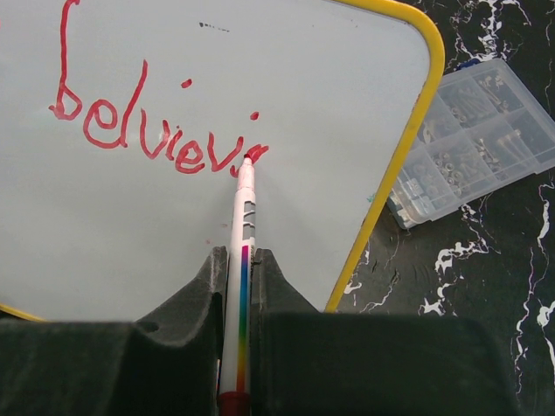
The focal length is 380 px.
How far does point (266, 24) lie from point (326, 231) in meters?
0.11

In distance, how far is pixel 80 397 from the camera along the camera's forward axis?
29 millimetres

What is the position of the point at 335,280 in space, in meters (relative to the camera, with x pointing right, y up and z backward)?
(0.033, -0.042, -0.221)

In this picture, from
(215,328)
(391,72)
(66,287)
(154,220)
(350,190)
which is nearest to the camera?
(215,328)

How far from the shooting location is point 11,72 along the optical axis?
199 millimetres

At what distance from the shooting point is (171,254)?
0.768 feet

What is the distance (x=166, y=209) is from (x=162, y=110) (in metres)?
0.06

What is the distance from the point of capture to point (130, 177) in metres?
0.21

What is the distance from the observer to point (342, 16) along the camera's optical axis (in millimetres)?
164

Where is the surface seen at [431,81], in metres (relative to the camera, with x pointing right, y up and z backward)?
(0.068, 0.056, -0.170)

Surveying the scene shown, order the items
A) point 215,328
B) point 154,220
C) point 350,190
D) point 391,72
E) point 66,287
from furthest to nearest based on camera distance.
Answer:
1. point 66,287
2. point 154,220
3. point 350,190
4. point 391,72
5. point 215,328

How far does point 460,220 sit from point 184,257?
30.0 centimetres

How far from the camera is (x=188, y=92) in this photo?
0.19 meters

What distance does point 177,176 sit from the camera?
208 mm

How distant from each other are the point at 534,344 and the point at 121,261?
1.230 feet

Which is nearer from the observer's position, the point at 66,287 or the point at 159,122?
the point at 159,122

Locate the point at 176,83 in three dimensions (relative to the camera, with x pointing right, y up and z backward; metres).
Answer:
(-0.050, 0.062, -0.187)

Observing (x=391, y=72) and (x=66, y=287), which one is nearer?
(x=391, y=72)

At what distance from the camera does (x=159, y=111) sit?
194 millimetres

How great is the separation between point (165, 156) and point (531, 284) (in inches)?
14.82

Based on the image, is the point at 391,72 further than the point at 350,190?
No

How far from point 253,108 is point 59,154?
4.73 inches

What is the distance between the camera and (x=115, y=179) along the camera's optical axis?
0.22 metres
